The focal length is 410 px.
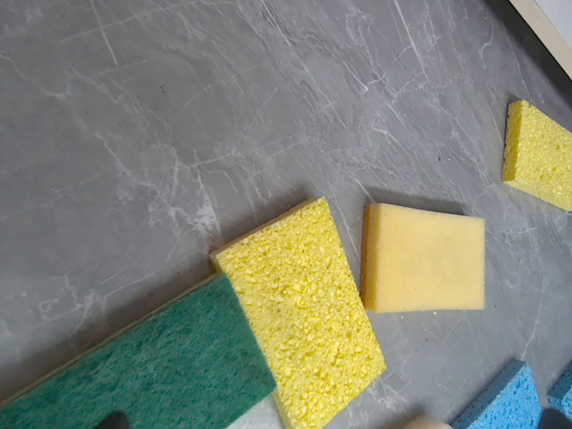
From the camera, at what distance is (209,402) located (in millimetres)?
221

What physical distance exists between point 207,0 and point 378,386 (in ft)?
0.863

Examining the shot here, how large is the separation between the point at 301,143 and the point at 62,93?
13.3 cm

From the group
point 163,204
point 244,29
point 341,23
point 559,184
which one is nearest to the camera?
point 163,204

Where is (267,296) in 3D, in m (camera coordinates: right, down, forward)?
(-0.009, 0.044, 0.242)

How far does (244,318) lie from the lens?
23.1 centimetres

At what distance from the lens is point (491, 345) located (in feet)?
1.154

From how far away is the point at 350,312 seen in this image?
265mm

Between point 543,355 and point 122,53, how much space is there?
0.432 m

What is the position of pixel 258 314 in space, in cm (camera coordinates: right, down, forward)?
(-1.4, 5.3, 23.9)

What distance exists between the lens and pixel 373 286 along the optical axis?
0.275 m

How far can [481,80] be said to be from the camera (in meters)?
0.362

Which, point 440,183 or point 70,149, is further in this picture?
point 440,183

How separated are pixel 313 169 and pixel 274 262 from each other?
6.8cm

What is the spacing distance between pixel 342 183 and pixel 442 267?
97 millimetres

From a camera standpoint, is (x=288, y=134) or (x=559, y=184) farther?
(x=559, y=184)

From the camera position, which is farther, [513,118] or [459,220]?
[513,118]

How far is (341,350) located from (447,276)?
0.102 m

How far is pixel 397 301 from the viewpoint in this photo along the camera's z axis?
10.97 inches

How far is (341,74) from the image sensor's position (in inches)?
11.47

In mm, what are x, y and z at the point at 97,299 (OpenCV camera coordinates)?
(-91, 39, 219)

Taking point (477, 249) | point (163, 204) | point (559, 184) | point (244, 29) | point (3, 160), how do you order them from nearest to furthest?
point (3, 160) < point (163, 204) < point (244, 29) < point (477, 249) < point (559, 184)

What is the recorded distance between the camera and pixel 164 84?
23.7cm
